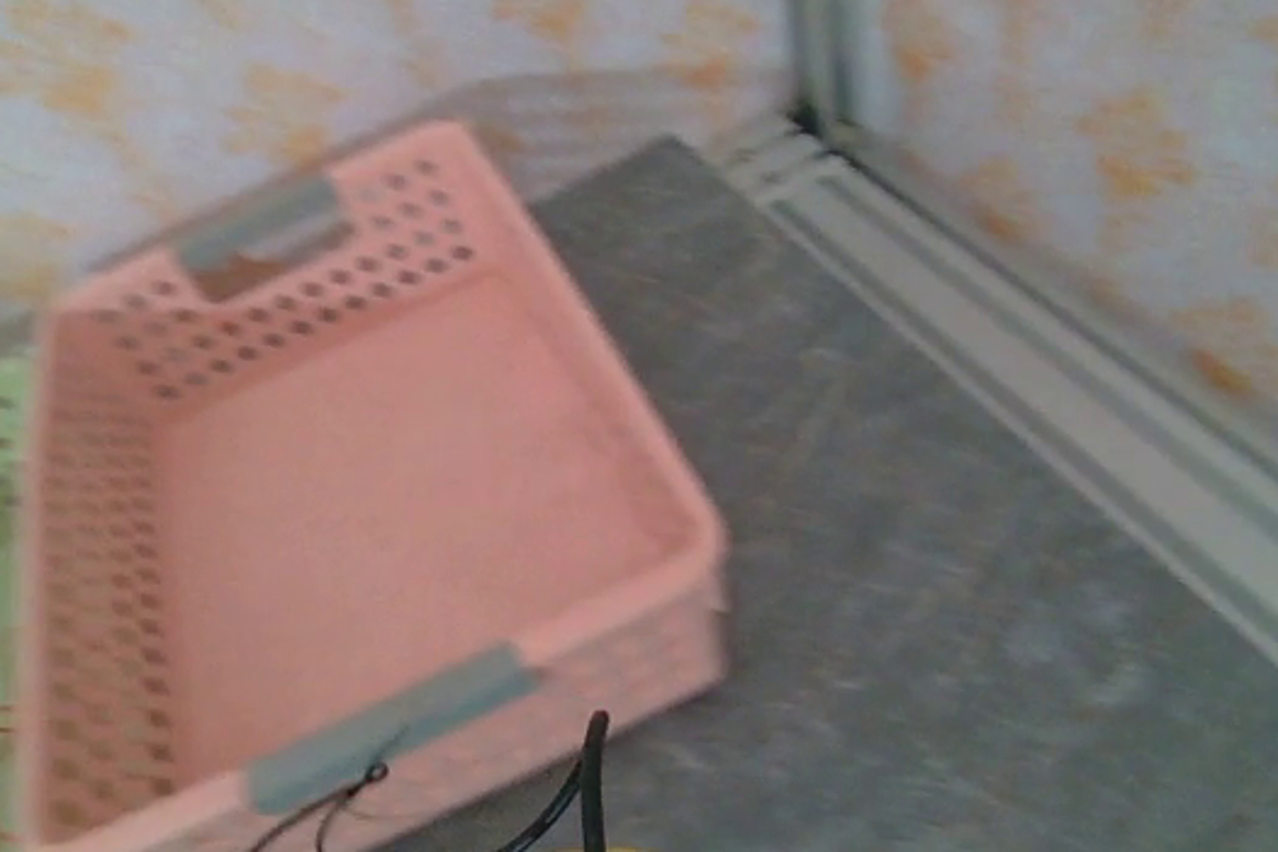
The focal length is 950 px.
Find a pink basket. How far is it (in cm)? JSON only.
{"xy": [363, 507], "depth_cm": 41.1}
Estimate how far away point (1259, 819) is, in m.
0.26
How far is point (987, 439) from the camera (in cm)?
35.5
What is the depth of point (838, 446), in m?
0.37
